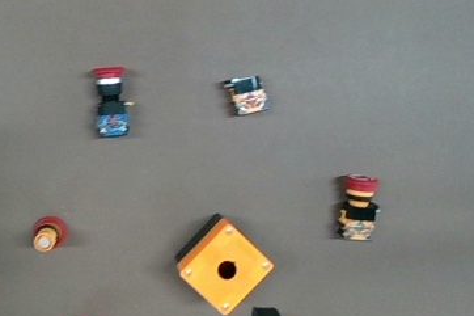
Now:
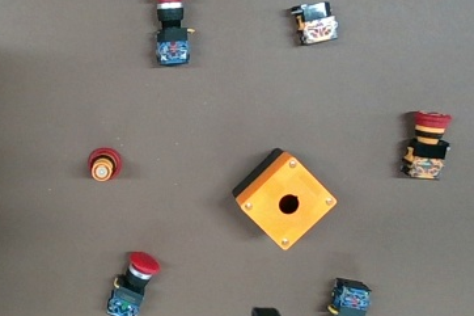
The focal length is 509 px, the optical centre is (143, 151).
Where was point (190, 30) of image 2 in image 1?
[129, 103]
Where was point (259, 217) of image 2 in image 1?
[199, 283]
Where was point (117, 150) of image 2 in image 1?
[61, 218]
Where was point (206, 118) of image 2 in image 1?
[147, 186]
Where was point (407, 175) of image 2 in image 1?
[342, 236]
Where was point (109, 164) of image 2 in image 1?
[52, 234]
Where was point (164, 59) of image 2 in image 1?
[103, 132]
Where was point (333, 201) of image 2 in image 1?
[269, 265]
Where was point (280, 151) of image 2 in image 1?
[219, 217]
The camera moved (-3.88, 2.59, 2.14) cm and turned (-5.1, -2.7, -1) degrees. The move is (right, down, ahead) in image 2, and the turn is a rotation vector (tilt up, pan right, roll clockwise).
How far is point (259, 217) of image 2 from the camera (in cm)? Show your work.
Same point in image 1: (199, 283)
Lens distortion: small
Corrected for the turn = (199, 283) rotated by (5.1, 2.7, 1) degrees = (220, 237)
Disparity in x = 220 - 259 = -39 px
Pixels from centre = 220 - 143 = 77 px
Depth = (focal length * move right - pixels from centre * move ahead) / disparity = (509 * (-3.88) - 77 * 2.14) / (-39) = (-1974.92 - 164.78) / (-39) = -2139.7 / (-39) = 54.9 cm
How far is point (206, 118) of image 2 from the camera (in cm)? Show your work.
Same point in image 1: (147, 186)
Lens distortion: small
Corrected for the turn = (147, 186) rotated by (5.1, 2.7, 1) degrees = (171, 141)
Disparity in x = 171 - 206 = -35 px
Pixels from centre = 171 - 143 = 28 px
Depth = (focal length * move right - pixels from centre * move ahead) / disparity = (509 * (-3.88) - 28 * 2.14) / (-35) = (-1974.92 - 59.92) / (-35) = -2034.84 / (-35) = 58.1 cm
